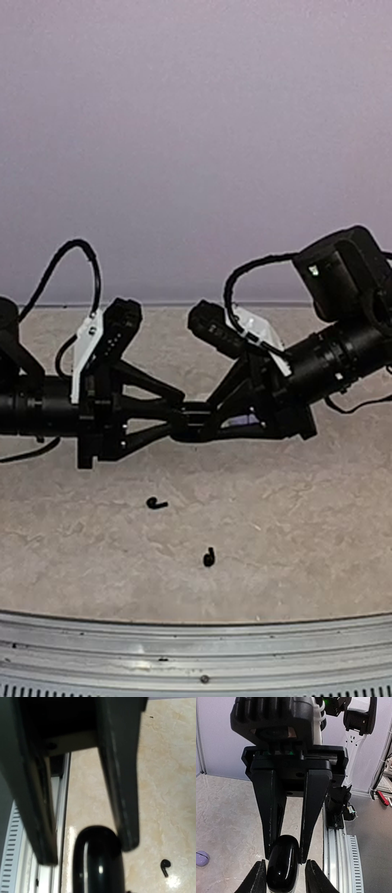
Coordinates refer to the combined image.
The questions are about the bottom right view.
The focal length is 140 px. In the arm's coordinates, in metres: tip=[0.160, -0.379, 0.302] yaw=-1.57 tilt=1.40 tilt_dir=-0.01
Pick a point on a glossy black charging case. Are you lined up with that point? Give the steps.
Glossy black charging case: pixel (282, 866)
Where the gripper would land if lowered straight down: (285, 866)
Gap right in the image ≈ -0.003 m
Gap up in the image ≈ -0.003 m
Image right, in the arm's axes = (cos(yaw), sin(yaw)) = (cos(-1.57), sin(-1.57)) = (0.001, -1.000)
Image up, in the arm's axes = (-sin(yaw), cos(yaw)) = (1.000, 0.001)
Move = gap right × image right + gap up × image up = -0.003 × (0.001, -1.000) + (-0.003) × (1.000, 0.001) = (-0.003, 0.003) m
Goal = tip + move = (0.160, -0.379) + (-0.003, 0.003) = (0.157, -0.376) m
Length of the move = √((-0.003)² + 0.003²) = 0.004 m
Lined up (within 0.02 m)? 0.004 < 0.02, so yes
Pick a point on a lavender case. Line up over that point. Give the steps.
Lavender case: pixel (201, 858)
Where the gripper would land if lowered straight down: (285, 866)
Gap right in the image ≈ -0.226 m
Gap up in the image ≈ 0.129 m
Image right, in the arm's axes = (cos(yaw), sin(yaw)) = (cos(-1.57), sin(-1.57)) = (0.001, -1.000)
Image up, in the arm's axes = (-sin(yaw), cos(yaw)) = (1.000, 0.001)
Move = gap right × image right + gap up × image up = -0.226 × (0.001, -1.000) + 0.129 × (1.000, 0.001) = (0.129, 0.226) m
Goal = tip + move = (0.160, -0.379) + (0.129, 0.226) = (0.289, -0.153) m
Length of the move = √(0.129² + 0.226²) = 0.260 m
Lined up before moving (within 0.02 m)? 0.260 ≥ 0.02, so no
